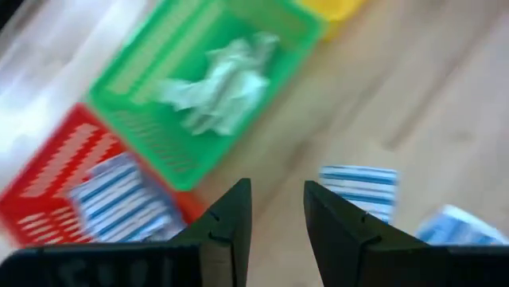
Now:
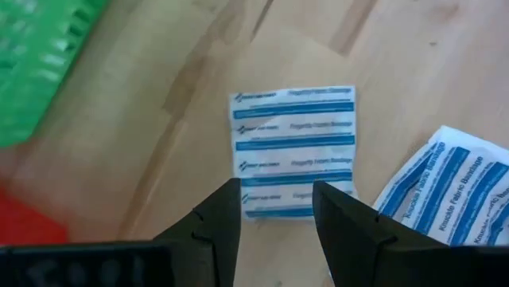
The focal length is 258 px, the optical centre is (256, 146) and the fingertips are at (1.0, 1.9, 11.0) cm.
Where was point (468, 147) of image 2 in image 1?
[465, 221]
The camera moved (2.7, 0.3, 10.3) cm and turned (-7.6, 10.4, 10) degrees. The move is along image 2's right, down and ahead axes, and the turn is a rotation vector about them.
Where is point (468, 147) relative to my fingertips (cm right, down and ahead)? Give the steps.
Same point in image 1: (465, 221)
Lens distortion: small
With the camera's turn undone = (465, 221) rotated by (7.6, -10.4, -10) degrees = (399, 150)
Disparity in x = 399 − 468 = -69 px
Pixels from centre = 399 − 256 = 143 px
Depth = (focal length × move right − pixels from centre × move ahead) ÷ disparity = (258 × 2.7 − 143 × 10.3) ÷ (-69) = (696.6 − 1472.9) ÷ (-69) = -776.3 ÷ (-69) = 11.3 cm
Right of the camera = (x − centre x) × depth ÷ focal length = (468 − 256) × 11.3 ÷ 258 = 9.3 cm
Down from the camera = (y − centre y) × depth ÷ focal length = (147 − 146) × 11.3 ÷ 258 = 0.0 cm
From the fingertips = (right, down, depth) − fingertips = (9.3, 0.0, 11.3) − (1.0, 1.9, 11.0) = (8.3, -1.9, 0.3) cm
Between the fingers? no
